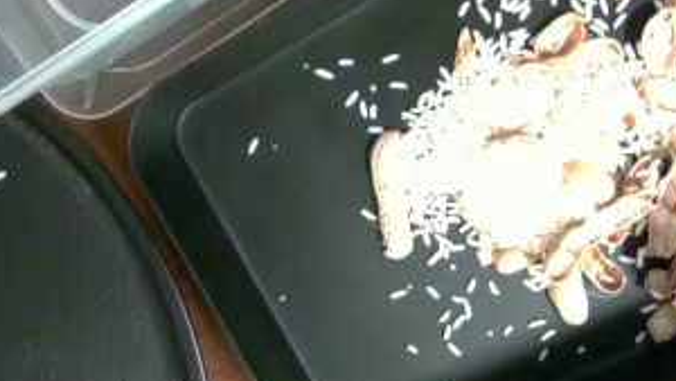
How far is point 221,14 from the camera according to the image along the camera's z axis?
28.4cm

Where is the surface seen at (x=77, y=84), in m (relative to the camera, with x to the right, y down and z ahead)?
(-0.104, -0.043, 0.280)

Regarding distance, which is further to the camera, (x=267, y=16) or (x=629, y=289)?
(x=629, y=289)

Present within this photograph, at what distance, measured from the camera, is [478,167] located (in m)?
0.290

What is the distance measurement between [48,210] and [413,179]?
149mm

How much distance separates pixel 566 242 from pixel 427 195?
53 millimetres

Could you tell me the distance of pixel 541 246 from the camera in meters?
0.294

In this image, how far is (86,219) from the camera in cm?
29.2

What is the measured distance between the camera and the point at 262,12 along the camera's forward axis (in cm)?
28.0

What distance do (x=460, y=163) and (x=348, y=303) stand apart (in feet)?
0.231

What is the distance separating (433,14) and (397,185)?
0.214 ft

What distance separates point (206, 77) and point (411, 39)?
79 millimetres

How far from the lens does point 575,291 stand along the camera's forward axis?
0.297m

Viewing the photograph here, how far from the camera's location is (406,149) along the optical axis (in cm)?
29.0

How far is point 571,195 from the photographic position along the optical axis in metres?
0.289

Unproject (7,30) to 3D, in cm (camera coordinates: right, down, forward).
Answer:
(-12.1, -6.0, 25.4)

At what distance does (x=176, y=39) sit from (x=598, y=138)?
0.527 feet

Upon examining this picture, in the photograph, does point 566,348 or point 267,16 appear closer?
point 267,16

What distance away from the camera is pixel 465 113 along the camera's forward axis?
28.8cm

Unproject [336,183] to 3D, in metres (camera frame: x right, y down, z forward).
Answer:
(-0.002, -0.003, 0.294)
